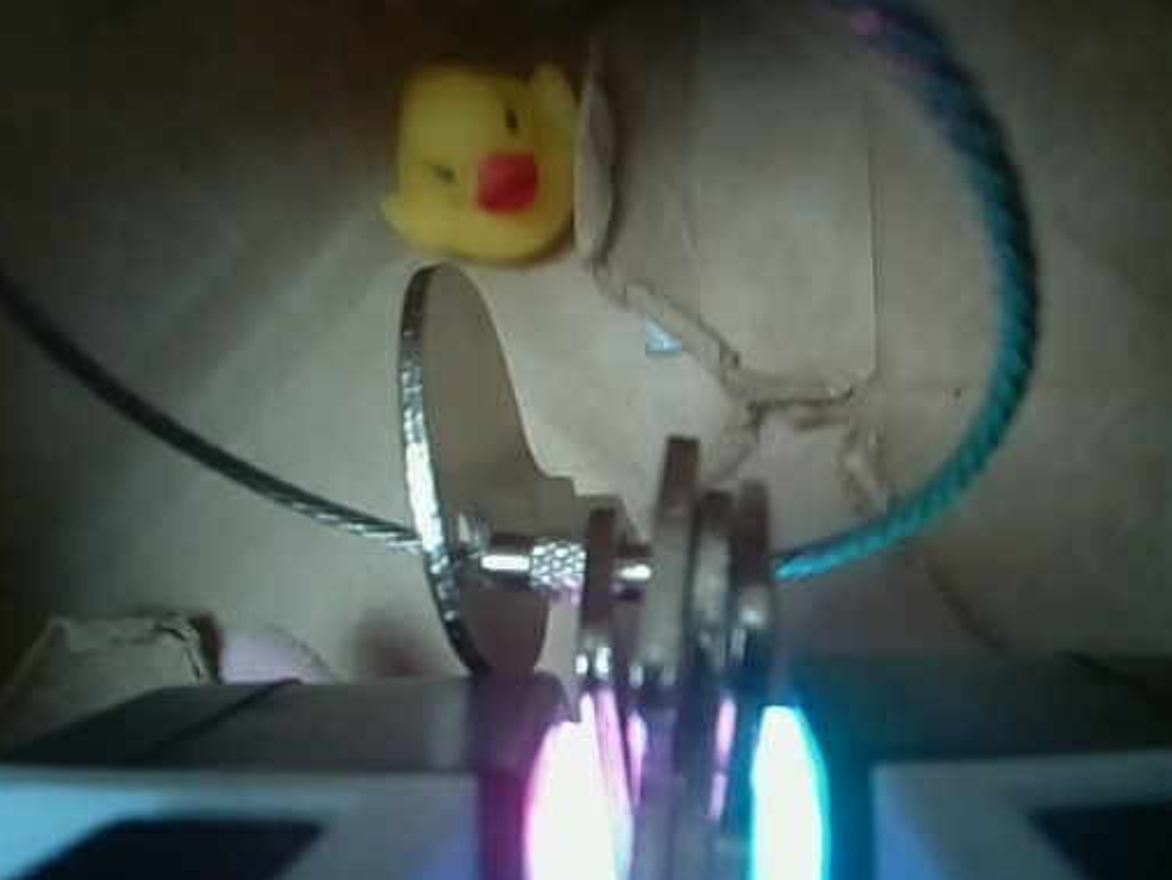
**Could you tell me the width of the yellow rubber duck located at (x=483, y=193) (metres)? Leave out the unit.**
0.03

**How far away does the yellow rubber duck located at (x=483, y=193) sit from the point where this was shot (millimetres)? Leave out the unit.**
113

